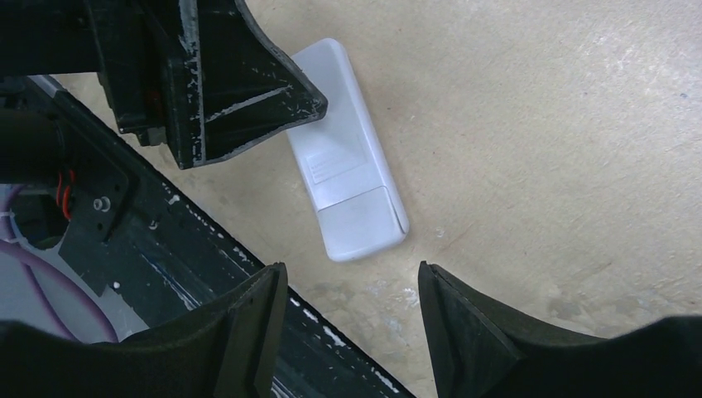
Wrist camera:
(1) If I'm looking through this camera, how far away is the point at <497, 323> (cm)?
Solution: 8.2 centimetres
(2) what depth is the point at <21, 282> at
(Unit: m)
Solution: 0.360 metres
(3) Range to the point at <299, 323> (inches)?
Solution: 10.1 inches
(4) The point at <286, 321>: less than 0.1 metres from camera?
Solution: no
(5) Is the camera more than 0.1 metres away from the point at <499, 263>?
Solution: yes
